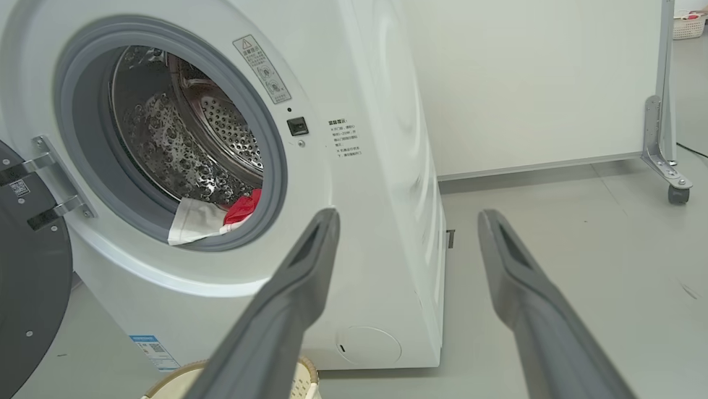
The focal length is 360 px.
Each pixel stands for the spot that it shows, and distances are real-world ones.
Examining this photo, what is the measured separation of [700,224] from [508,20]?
635mm

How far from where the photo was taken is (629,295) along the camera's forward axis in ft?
1.975

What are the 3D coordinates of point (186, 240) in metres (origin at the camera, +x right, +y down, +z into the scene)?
(-0.256, 0.062, 0.573)

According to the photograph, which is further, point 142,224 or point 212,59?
point 142,224

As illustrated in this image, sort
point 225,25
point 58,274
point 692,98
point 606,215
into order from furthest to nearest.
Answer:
point 692,98 → point 606,215 → point 58,274 → point 225,25

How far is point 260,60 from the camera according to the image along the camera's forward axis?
15.74 inches

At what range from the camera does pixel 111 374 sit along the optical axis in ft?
2.831

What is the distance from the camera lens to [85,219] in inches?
24.08

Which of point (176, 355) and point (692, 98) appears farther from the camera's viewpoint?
point (692, 98)

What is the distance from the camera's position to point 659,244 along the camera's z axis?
68.5 cm

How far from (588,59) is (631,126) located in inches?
8.99

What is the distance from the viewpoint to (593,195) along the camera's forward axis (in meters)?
0.915

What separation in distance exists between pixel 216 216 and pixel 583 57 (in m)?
0.870

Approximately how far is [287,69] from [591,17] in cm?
73.8

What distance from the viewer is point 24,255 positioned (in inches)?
20.56

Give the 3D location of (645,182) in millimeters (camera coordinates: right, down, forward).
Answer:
(802, -51, 886)

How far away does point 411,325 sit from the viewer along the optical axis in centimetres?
55.1

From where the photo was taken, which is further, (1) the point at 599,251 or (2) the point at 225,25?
(1) the point at 599,251

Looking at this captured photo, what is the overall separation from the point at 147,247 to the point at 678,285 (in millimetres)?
948

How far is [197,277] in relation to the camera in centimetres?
61.5

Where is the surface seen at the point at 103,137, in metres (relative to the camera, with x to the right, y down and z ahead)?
(-0.348, -0.086, 0.533)

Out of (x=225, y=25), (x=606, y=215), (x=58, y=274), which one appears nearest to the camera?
(x=225, y=25)

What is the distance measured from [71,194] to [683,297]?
3.431 ft
